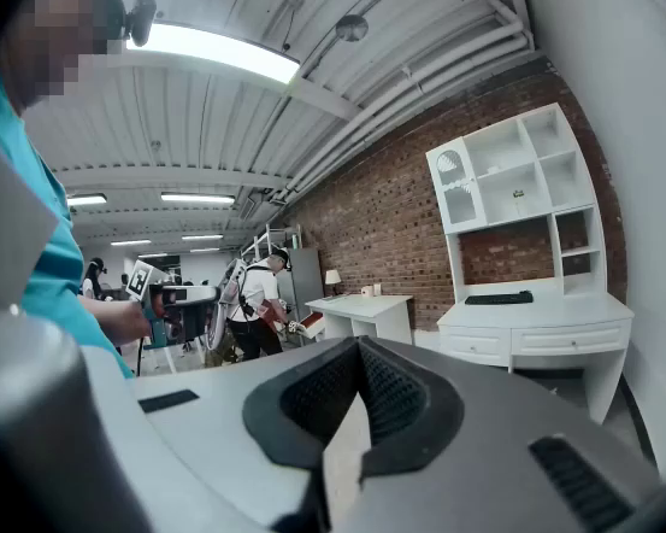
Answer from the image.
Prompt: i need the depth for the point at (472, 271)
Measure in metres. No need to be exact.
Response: 1.25

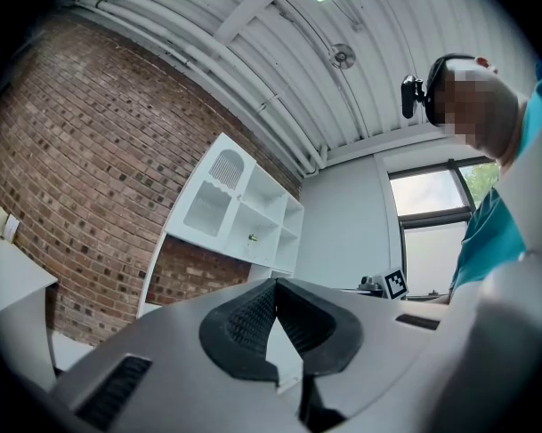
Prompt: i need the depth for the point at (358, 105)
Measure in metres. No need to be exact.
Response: 1.07

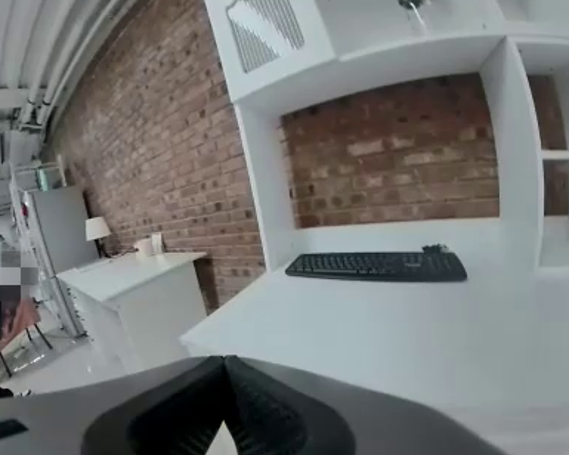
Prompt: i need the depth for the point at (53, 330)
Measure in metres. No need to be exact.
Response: 1.56

